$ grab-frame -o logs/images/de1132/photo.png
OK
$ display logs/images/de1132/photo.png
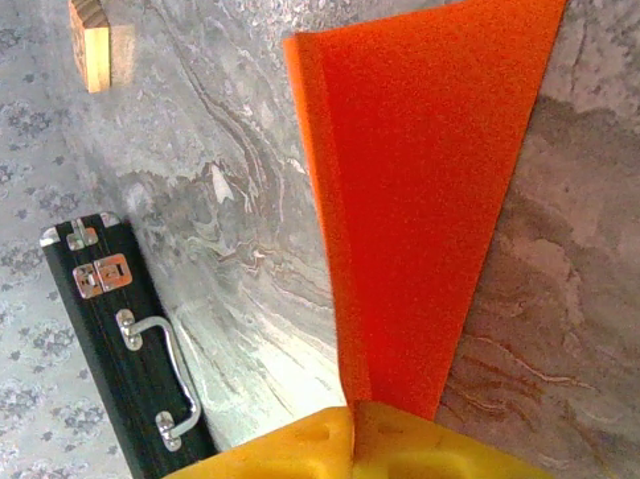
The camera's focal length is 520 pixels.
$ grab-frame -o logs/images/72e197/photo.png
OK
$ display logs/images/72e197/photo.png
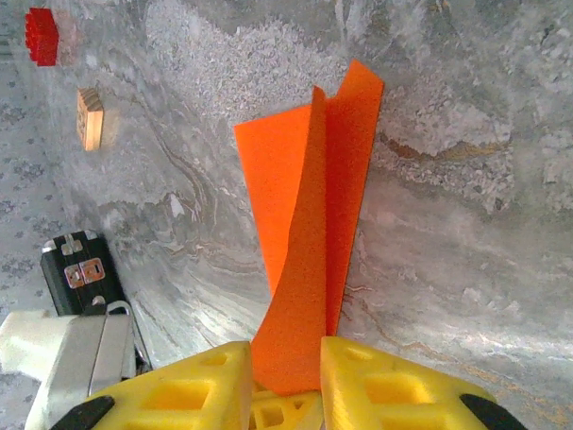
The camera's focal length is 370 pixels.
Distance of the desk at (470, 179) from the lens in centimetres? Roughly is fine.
11 centimetres.
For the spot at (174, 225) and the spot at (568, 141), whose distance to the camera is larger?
The spot at (174, 225).
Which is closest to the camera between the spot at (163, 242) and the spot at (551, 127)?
The spot at (551, 127).
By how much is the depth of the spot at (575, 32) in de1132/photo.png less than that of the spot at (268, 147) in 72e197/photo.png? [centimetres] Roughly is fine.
9 centimetres.
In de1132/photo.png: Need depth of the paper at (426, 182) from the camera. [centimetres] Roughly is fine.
10 centimetres.
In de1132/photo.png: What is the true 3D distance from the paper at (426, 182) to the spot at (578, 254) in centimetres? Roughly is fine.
3 centimetres.
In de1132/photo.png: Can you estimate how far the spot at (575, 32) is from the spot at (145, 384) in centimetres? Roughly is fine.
45 centimetres.
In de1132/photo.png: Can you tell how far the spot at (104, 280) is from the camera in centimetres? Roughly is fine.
44 centimetres.
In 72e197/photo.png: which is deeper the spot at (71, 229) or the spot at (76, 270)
The spot at (71, 229).
